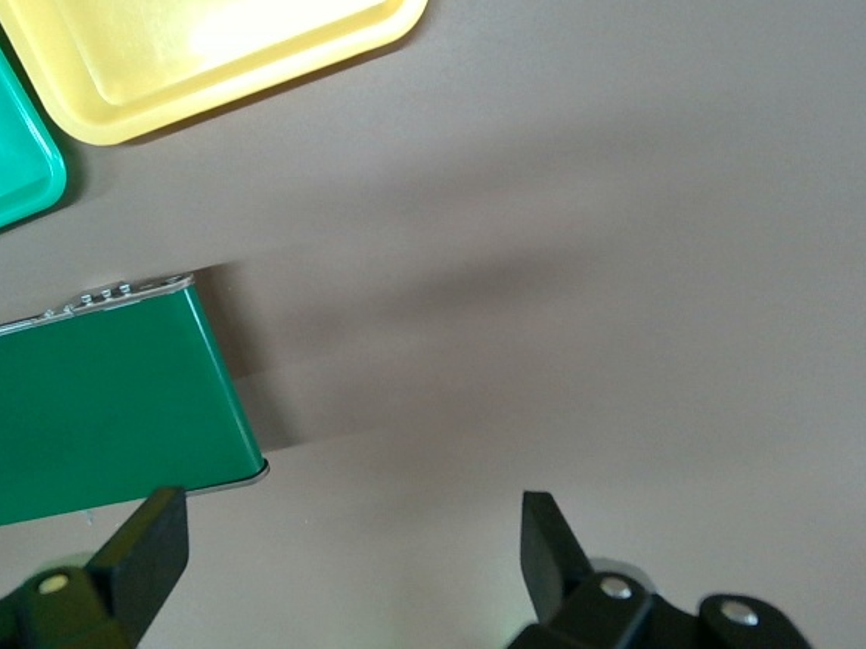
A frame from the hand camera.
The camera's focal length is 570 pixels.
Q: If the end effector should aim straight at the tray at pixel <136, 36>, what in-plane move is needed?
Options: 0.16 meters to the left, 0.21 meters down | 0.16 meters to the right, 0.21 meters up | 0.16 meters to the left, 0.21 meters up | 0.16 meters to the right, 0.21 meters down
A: 0.16 meters to the left, 0.21 meters up
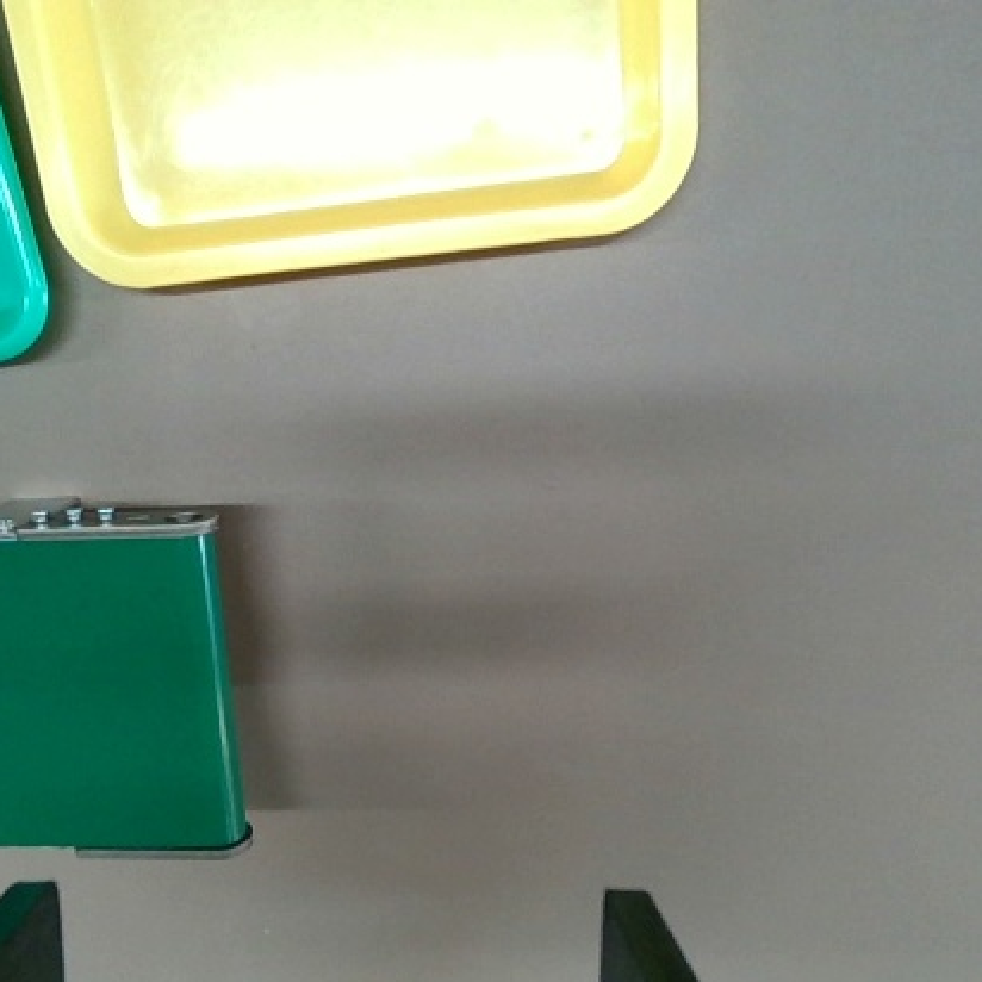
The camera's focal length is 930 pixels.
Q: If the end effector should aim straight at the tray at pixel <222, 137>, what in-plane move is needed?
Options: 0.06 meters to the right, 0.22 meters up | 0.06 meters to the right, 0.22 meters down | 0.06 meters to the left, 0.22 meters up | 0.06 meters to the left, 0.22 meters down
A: 0.06 meters to the left, 0.22 meters up
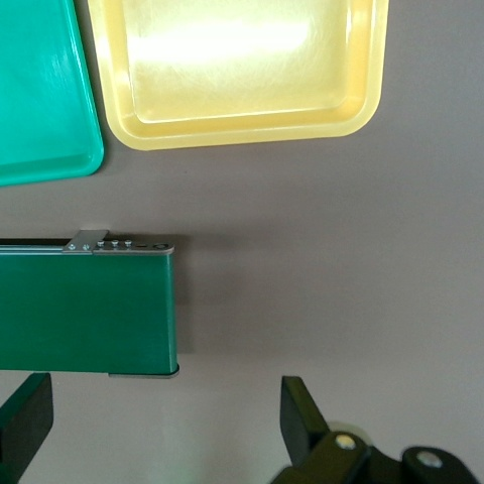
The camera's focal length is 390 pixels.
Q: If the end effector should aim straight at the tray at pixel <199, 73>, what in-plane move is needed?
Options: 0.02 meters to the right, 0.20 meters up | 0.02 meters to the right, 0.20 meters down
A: 0.02 meters to the right, 0.20 meters up
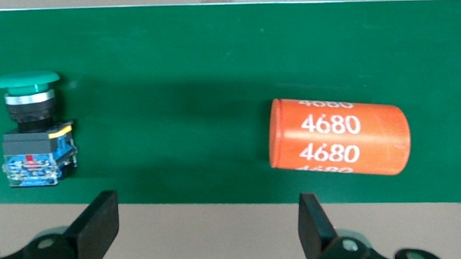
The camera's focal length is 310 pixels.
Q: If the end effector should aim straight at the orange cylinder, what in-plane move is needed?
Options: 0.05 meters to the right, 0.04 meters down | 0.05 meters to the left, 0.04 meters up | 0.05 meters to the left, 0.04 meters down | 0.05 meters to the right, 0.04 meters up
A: 0.05 meters to the right, 0.04 meters up
